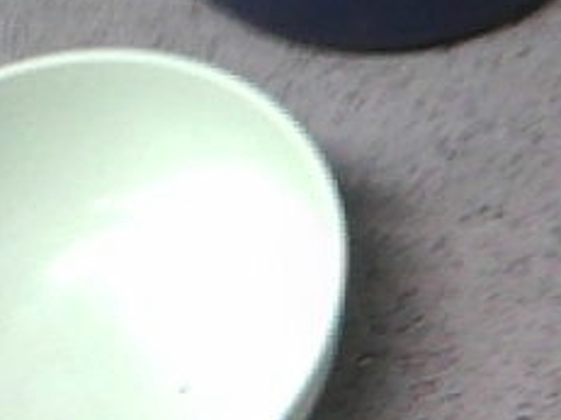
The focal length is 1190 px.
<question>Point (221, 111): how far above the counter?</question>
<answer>0.047 m.</answer>
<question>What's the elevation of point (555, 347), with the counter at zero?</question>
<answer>0.000 m.</answer>
